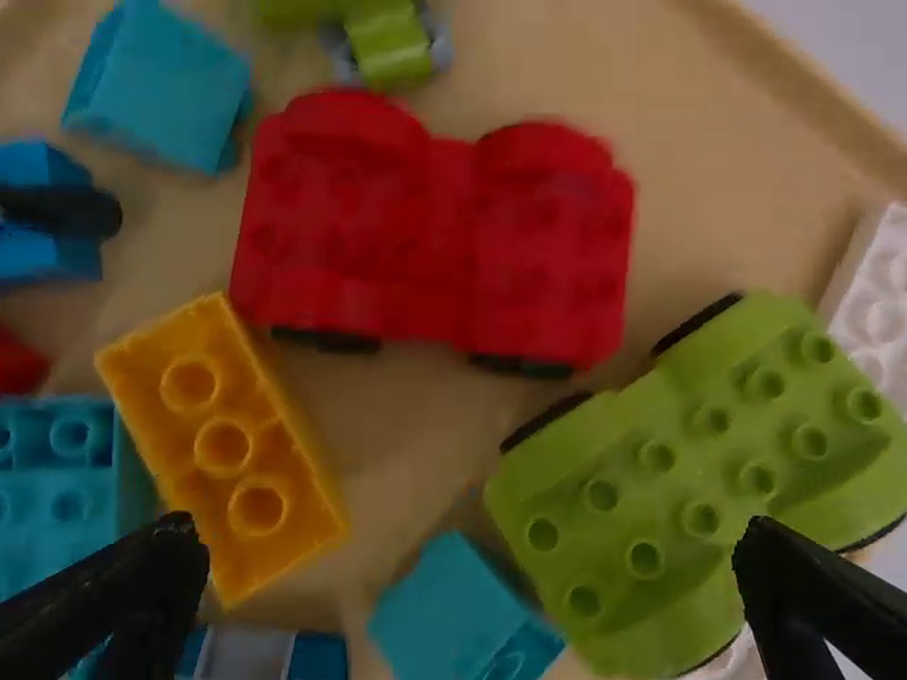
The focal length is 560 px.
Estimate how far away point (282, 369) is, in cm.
14.6
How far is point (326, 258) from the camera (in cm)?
12.9
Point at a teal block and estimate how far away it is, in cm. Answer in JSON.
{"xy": [57, 476], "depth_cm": 12.3}
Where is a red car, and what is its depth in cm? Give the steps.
Pixel: (432, 235)
Opposite edges: (246, 199), (629, 258)
Size in the image = √((629 − 246)² + (258 − 199)²) = 388 px
True size ≈ 9.5 cm
Distance from the camera = focal length × true size / size in the image = 560 × 9.5 / 388 = 13.7 cm
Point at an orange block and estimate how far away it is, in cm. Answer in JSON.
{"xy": [220, 446], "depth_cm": 12.7}
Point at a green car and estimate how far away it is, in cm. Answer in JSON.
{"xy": [680, 497], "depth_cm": 12.3}
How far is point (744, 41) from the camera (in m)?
0.162
